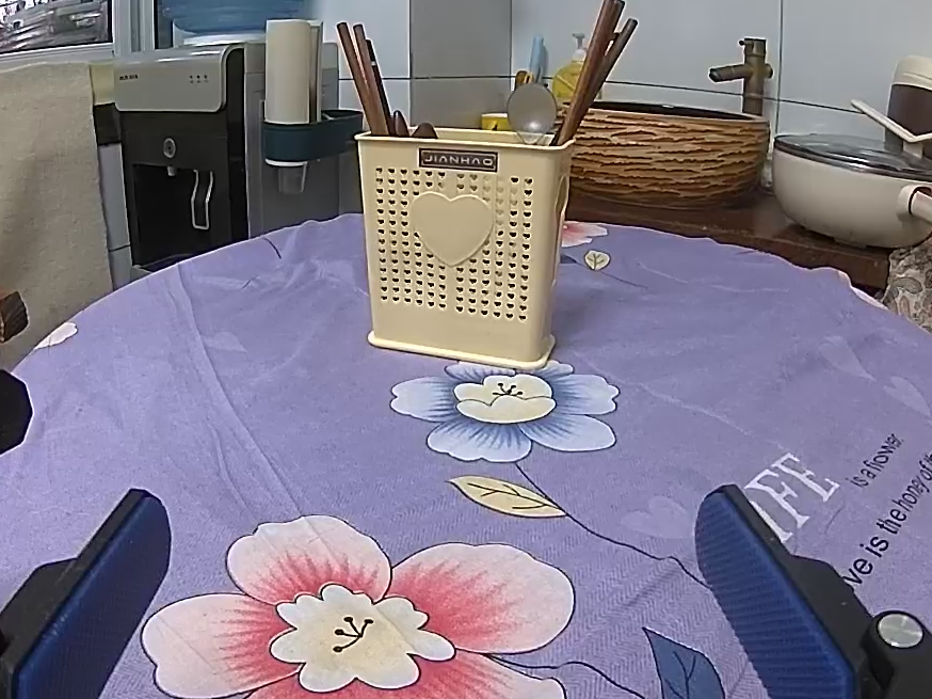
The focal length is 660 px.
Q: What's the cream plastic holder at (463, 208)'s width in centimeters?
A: 13.4 centimetres
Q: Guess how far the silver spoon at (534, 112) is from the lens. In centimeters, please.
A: 44.9 centimetres
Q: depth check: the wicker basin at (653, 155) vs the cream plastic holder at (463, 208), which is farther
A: the wicker basin
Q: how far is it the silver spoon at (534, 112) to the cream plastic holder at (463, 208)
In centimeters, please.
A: 9.4 centimetres
